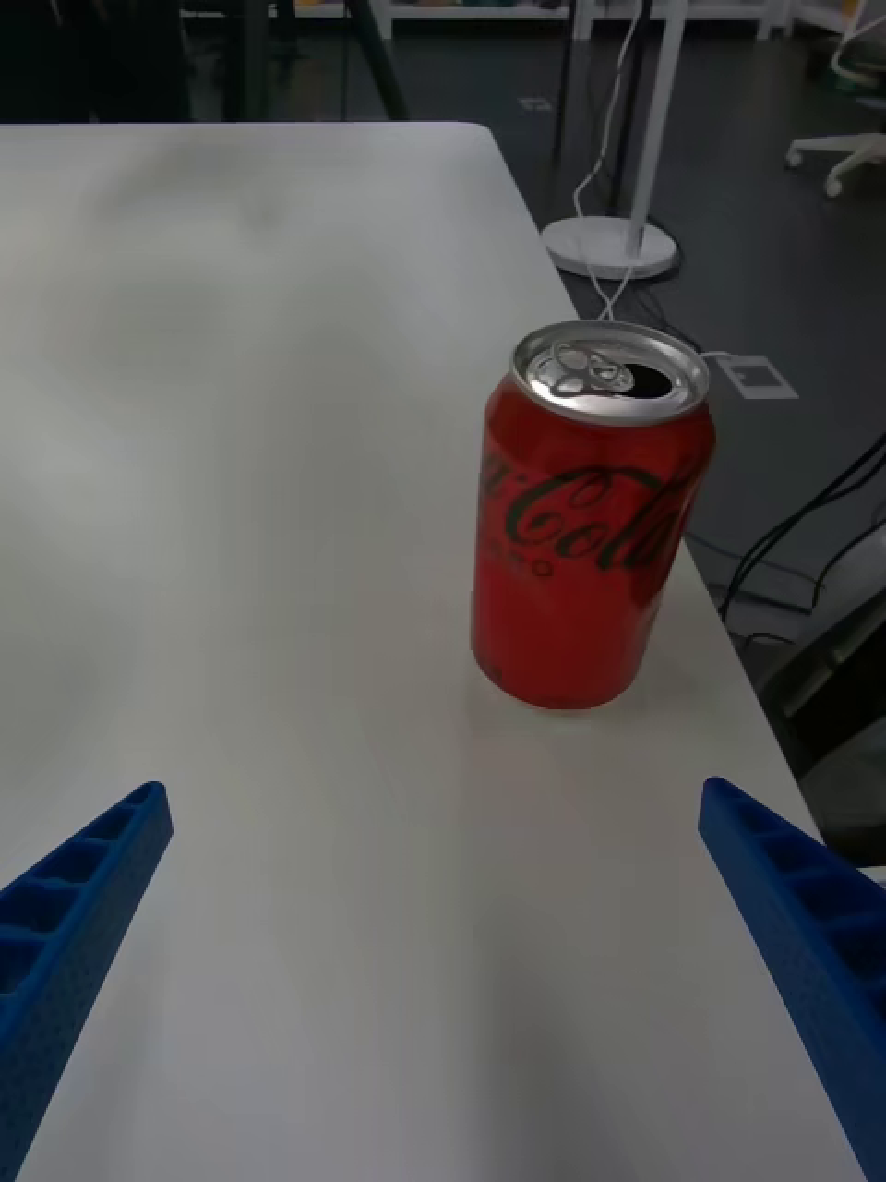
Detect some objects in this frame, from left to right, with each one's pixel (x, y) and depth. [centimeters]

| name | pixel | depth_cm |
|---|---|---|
| white round stand base | [597, 244] | 241.0 |
| red soda can | [598, 436] | 18.4 |
| white cable | [608, 303] | 220.6 |
| black cable | [752, 597] | 141.3 |
| white office chair base | [857, 150] | 306.4 |

